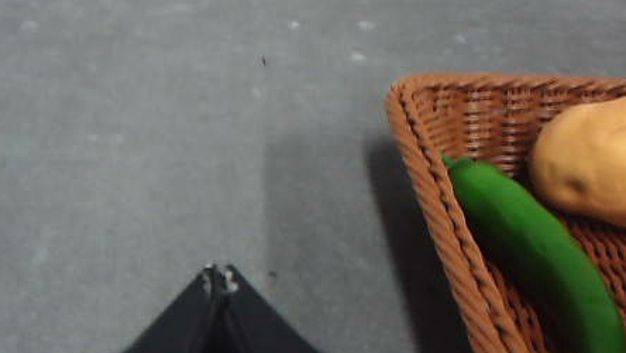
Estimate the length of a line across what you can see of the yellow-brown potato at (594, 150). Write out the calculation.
Actual size ≈ 5.5 cm
Edges: (594, 103), (594, 216)
Apparent size = 216 - 103 = 113 px
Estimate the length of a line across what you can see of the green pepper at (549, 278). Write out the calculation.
Actual size ≈ 2.9 cm
Edges: (526, 293), (587, 256)
Apparent size = √((587 - 526)² + (293 - 256)²) = 71 px
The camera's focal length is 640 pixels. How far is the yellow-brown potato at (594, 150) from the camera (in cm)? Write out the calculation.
Depth = focal length · actual size / apparent size = 640 · 5.5 / 113 = 31.2 cm
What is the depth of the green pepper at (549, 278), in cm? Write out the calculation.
Depth = focal length · actual size / apparent size = 640 · 2.9 / 71 = 26.1 cm
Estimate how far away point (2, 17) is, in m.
0.588
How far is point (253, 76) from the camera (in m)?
0.493
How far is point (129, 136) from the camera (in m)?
0.417
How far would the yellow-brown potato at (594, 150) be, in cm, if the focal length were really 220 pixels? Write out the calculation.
Depth = focal length · actual size / apparent size = 220 · 5.5 / 113 = 10.7 cm
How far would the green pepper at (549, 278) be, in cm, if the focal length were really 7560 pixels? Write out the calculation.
Depth = focal length · actual size / apparent size = 7560 · 2.9 / 71 = 308.8 cm
